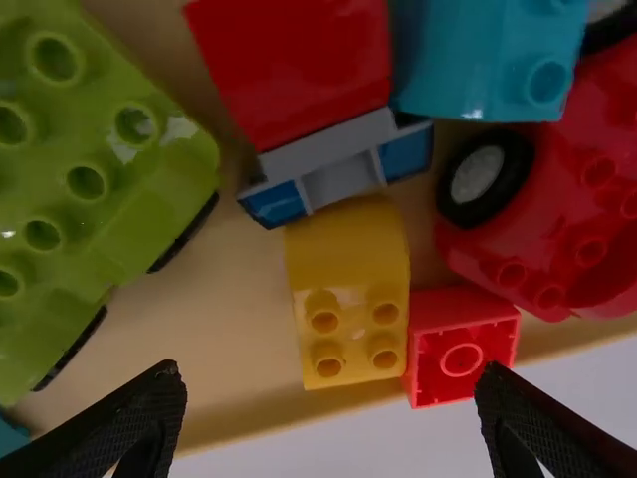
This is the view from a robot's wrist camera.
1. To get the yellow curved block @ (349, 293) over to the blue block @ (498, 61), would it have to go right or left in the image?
right
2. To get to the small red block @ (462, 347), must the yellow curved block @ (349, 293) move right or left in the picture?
right
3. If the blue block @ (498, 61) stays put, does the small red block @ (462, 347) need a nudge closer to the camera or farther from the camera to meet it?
closer
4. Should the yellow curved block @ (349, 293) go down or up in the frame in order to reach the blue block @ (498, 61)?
up
